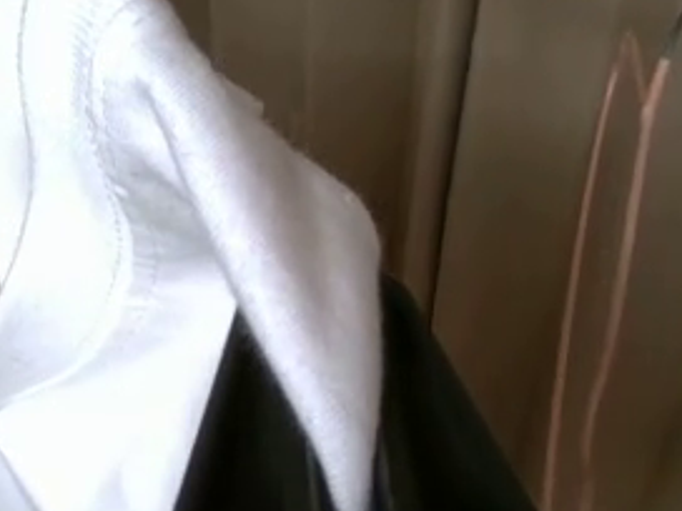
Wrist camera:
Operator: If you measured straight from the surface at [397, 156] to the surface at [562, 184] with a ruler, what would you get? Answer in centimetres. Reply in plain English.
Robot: Estimated: 18.8 cm.
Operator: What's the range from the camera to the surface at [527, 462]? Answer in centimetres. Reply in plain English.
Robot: It's about 114.6 cm away.
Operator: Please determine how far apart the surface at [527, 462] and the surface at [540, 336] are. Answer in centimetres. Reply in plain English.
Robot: 24.1 cm or so.
